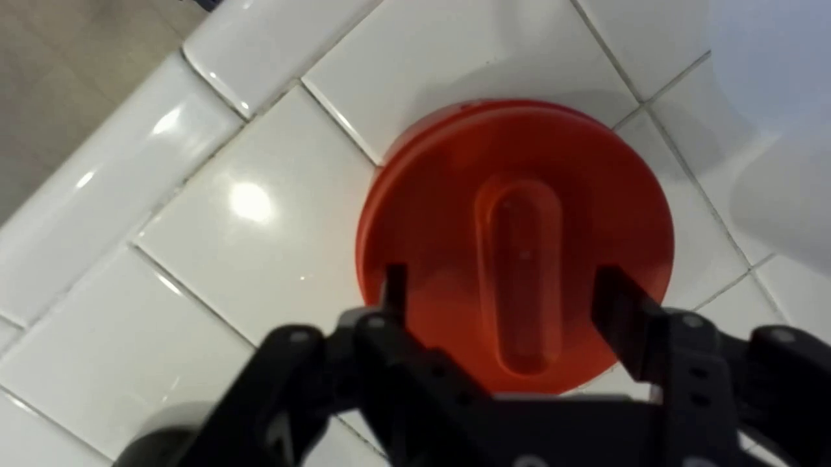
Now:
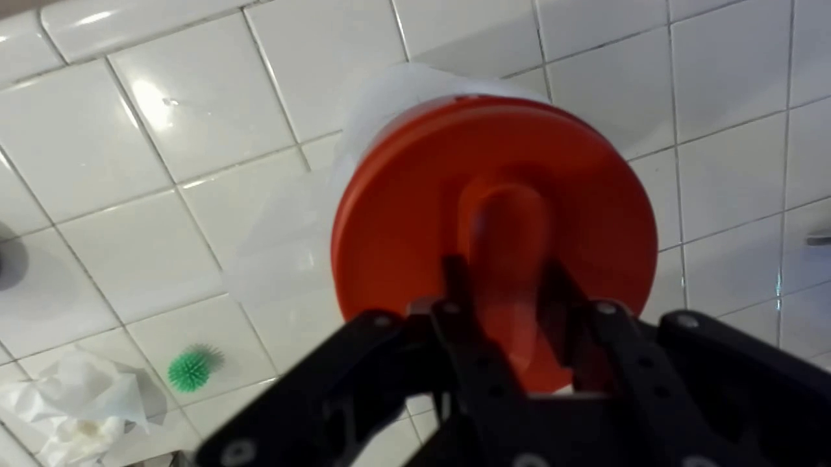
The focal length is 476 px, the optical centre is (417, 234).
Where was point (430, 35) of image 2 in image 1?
out of view
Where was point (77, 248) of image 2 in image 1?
hidden
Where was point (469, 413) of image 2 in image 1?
on the gripper
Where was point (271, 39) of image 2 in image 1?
out of view
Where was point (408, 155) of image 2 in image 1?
moved
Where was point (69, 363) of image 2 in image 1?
out of view
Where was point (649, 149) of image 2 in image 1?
out of view
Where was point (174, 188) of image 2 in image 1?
hidden
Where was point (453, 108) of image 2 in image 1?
moved
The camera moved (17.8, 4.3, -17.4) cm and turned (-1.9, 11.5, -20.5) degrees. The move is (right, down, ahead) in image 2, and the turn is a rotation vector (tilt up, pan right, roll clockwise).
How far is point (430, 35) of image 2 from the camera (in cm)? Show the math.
In image 1: out of view, so can't triangulate
Depth ≈ 38.9 cm
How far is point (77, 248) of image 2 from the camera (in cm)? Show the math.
In image 1: hidden, so can't triangulate
Depth ≈ 42.3 cm
